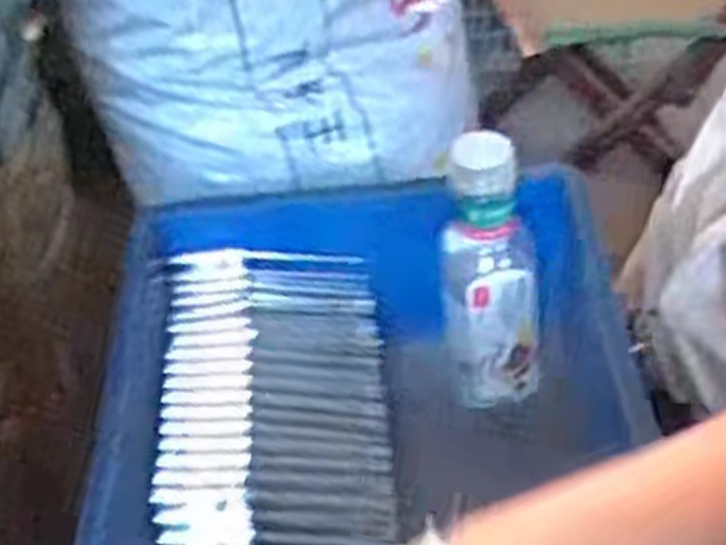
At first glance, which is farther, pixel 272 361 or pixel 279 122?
pixel 279 122

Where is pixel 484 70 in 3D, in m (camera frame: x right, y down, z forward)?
(0.216, -0.356, 1.943)

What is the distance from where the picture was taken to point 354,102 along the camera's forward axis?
90.5cm

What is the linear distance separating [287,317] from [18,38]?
27.3cm

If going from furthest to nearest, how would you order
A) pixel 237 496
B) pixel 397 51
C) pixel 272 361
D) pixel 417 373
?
pixel 397 51 > pixel 417 373 > pixel 272 361 > pixel 237 496

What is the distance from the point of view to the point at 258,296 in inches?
30.23

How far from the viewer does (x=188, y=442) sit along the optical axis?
0.666m

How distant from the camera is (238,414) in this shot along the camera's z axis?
688 millimetres

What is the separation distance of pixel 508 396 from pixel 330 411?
0.479ft

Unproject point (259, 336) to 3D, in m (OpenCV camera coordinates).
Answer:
(-0.066, 0.042, 0.736)

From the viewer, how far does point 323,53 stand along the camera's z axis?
0.870 m

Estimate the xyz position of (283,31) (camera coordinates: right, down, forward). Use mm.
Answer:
(-58, -178, 831)

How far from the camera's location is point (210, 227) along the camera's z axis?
79.4cm

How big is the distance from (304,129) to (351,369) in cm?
23.5

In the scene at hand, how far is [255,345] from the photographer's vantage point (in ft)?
2.395

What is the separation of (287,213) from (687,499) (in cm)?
45.9

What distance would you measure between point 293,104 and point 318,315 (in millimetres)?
195

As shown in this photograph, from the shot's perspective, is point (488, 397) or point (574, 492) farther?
point (488, 397)

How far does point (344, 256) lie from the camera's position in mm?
793

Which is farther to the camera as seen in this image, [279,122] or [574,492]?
[279,122]

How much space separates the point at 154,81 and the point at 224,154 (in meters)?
0.074

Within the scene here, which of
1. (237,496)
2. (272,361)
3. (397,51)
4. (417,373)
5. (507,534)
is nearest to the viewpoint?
(507,534)

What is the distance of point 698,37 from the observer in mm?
1316
